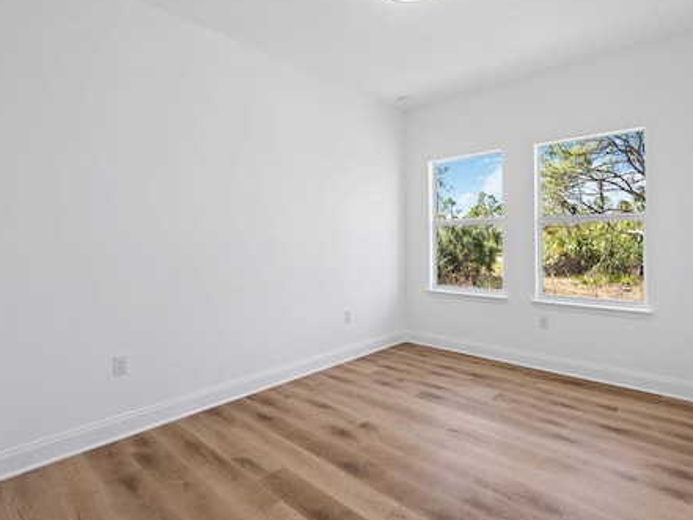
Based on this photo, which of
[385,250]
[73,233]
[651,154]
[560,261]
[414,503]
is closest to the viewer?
[414,503]

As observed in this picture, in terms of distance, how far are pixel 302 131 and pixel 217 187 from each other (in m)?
1.03

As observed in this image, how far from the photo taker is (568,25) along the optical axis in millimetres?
2883

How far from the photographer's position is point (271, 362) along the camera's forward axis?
347 centimetres

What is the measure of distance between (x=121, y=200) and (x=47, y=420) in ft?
4.13

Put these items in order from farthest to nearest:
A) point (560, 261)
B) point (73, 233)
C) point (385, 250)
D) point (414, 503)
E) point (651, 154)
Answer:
point (385, 250)
point (560, 261)
point (651, 154)
point (73, 233)
point (414, 503)

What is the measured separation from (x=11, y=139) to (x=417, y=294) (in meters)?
3.77

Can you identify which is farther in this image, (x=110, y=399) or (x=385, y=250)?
(x=385, y=250)

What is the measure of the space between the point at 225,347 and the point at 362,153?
2.32 metres

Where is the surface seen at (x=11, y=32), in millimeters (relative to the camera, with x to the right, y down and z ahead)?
(-1710, -1168, 2110)

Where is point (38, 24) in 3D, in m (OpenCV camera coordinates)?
(-1.64, -1.26, 2.20)

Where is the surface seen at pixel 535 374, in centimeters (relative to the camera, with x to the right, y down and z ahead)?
(159, 96, 367)

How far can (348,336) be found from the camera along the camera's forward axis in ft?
13.7

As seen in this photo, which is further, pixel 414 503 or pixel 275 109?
pixel 275 109

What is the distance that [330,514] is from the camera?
6.17ft

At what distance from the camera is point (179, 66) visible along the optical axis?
9.15ft

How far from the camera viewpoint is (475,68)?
3.59 meters

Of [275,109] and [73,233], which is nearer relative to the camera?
[73,233]

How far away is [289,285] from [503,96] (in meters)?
2.65

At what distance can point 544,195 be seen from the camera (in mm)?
3843

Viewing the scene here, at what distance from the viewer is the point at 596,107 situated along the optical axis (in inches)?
135

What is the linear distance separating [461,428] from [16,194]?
9.24 feet

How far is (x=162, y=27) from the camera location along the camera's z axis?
8.81ft
